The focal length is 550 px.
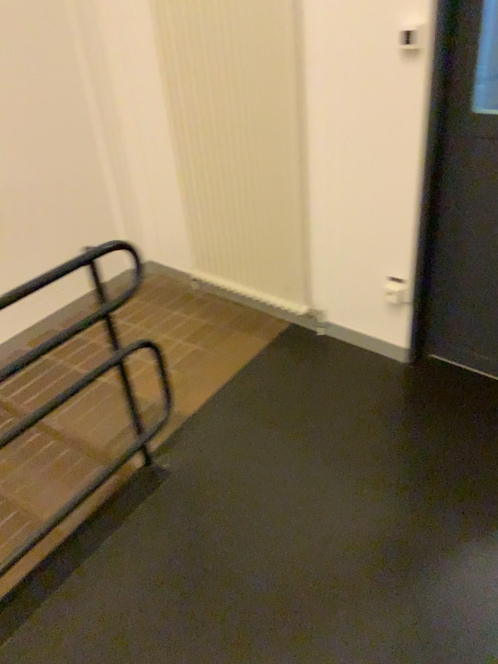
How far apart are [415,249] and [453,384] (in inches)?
24.0

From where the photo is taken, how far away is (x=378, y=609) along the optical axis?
152 cm

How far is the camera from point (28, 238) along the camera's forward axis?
109 inches

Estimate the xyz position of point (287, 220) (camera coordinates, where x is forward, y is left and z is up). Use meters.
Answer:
(2.43, -0.18, 0.46)

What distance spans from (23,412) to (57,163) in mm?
1259

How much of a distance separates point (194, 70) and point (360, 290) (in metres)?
1.20

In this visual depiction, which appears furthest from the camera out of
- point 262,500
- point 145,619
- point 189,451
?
point 189,451

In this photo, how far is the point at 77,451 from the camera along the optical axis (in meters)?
2.34

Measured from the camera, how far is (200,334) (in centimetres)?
280

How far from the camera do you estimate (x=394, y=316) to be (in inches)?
93.6

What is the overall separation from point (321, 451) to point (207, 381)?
2.19ft

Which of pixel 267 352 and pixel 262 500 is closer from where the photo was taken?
pixel 262 500

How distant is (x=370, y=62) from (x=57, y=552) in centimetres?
196

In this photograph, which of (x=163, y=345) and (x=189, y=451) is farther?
(x=163, y=345)

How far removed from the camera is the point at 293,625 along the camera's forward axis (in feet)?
4.94

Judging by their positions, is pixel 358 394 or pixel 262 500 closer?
pixel 262 500

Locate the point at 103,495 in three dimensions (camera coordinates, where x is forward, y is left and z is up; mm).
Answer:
(2133, 560, -663)

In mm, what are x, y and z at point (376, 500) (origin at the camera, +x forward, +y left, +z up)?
(1831, -428, -587)

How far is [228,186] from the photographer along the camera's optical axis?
2564mm

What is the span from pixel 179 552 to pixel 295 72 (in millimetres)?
1780

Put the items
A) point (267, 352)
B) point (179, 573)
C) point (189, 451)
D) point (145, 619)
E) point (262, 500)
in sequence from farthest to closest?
point (267, 352), point (189, 451), point (262, 500), point (179, 573), point (145, 619)

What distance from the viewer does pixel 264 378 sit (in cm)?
245

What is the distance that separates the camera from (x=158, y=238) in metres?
3.30
